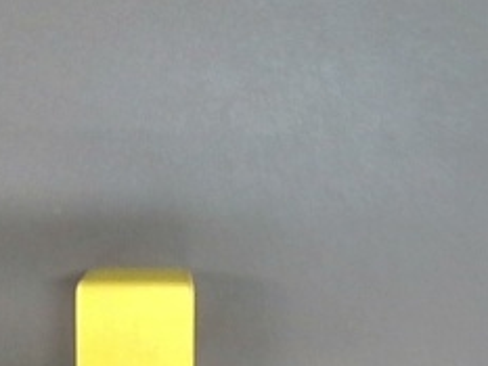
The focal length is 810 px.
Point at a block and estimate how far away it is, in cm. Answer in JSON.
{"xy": [135, 333], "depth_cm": 33.7}
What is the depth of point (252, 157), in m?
0.378
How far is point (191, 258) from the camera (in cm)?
38.4
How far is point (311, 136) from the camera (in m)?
0.377
